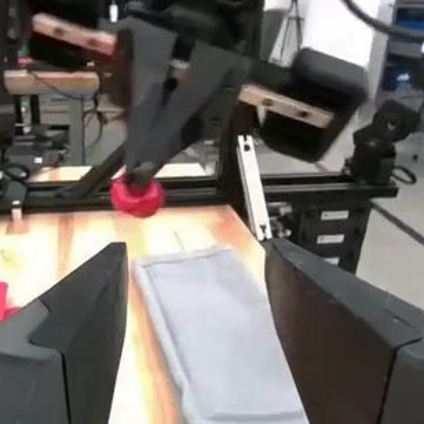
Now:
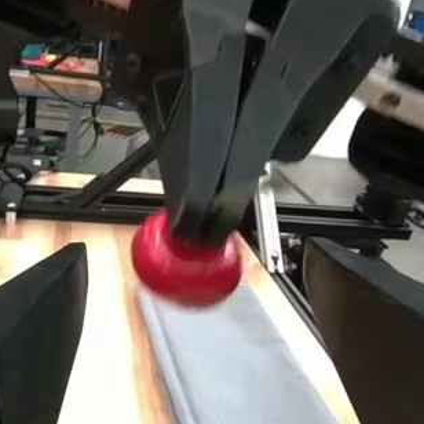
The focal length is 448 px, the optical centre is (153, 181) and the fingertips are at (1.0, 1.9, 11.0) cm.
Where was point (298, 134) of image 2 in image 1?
[210, 125]
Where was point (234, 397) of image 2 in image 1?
[223, 357]
